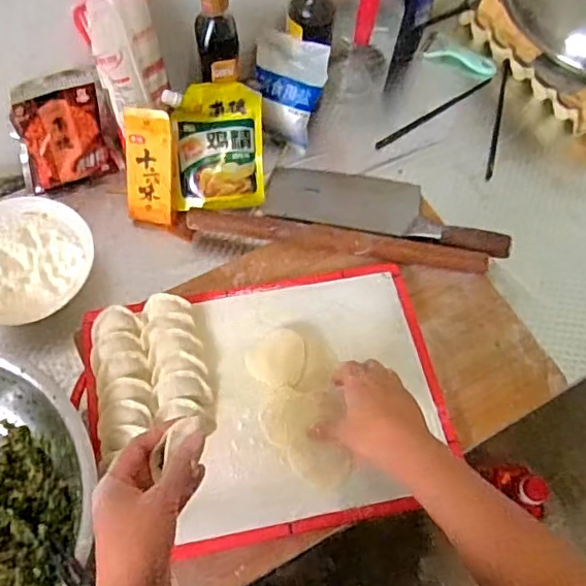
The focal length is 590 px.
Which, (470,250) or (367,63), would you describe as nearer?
(470,250)

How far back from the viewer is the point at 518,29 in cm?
88.9

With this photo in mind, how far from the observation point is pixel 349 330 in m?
0.708

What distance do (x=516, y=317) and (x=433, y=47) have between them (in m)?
0.489

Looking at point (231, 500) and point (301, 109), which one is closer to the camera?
point (231, 500)

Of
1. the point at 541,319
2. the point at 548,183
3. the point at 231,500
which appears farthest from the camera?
the point at 548,183

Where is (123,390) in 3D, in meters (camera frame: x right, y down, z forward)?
(-0.179, 0.103, 0.619)

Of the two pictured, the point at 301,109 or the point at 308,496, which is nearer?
the point at 308,496

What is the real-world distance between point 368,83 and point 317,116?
3.75 inches

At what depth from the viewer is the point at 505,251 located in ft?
2.426

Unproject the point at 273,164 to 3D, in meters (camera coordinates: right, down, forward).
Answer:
(-0.029, -0.188, 0.862)

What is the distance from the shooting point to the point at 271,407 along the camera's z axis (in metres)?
0.645

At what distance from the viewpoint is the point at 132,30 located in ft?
2.148

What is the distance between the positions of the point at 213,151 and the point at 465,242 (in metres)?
0.344

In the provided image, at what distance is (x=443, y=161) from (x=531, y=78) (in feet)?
0.633

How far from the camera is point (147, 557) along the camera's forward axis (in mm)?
407

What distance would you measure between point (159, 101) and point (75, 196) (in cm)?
18.5

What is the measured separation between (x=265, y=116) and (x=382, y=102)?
21.0 cm

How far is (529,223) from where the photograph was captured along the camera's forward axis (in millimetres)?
809

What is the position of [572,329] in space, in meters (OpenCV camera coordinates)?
(0.345, 0.045, 0.755)

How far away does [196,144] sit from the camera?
764mm

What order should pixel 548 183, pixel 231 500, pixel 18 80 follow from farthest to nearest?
pixel 548 183, pixel 18 80, pixel 231 500

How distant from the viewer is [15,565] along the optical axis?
55.4 cm
